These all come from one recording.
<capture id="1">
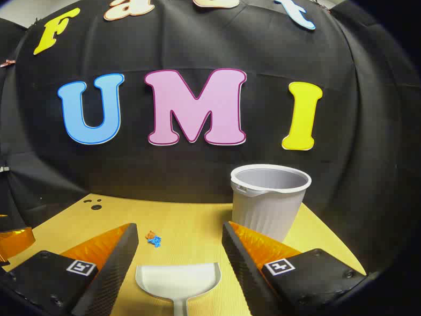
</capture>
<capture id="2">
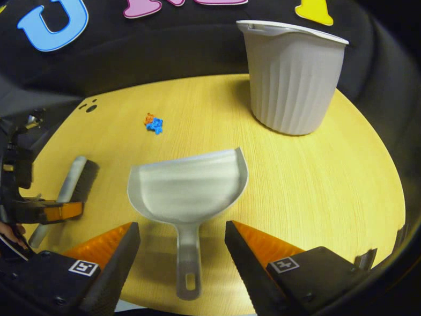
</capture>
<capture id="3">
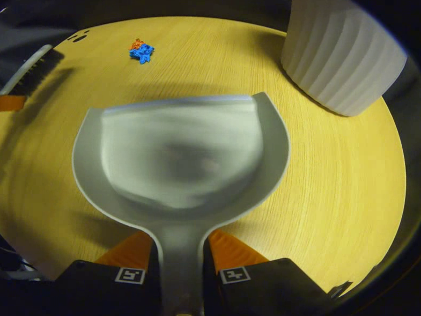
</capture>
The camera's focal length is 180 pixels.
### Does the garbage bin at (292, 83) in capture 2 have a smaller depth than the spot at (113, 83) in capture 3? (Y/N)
N

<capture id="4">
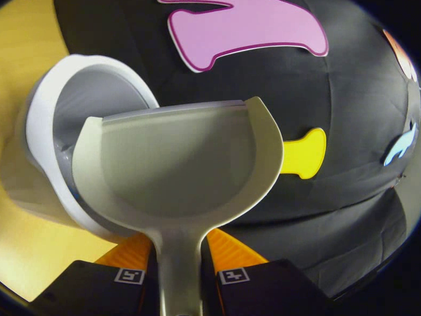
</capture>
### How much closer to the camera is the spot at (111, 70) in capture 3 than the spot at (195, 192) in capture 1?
522 millimetres

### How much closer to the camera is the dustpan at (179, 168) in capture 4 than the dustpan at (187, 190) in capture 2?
124 millimetres

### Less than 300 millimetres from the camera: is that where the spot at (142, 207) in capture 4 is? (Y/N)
Y

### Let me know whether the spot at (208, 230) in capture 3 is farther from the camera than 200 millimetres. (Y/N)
N

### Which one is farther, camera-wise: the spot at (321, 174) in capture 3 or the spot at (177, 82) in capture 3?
the spot at (177, 82) in capture 3

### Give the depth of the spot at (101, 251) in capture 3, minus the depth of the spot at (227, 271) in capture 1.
-240 millimetres

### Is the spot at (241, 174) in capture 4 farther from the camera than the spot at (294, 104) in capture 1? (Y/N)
N

